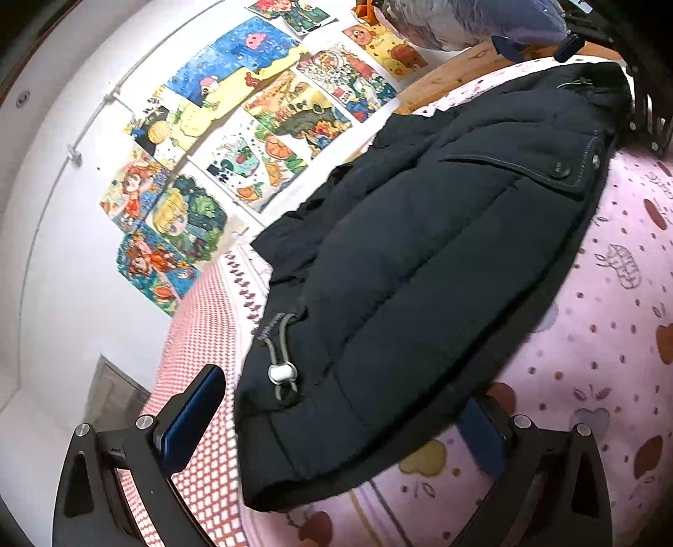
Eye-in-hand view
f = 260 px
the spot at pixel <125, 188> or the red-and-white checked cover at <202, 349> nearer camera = the red-and-white checked cover at <202, 349>
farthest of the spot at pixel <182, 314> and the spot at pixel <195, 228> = the spot at pixel <195, 228>
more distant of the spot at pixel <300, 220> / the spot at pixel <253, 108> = the spot at pixel <253, 108>
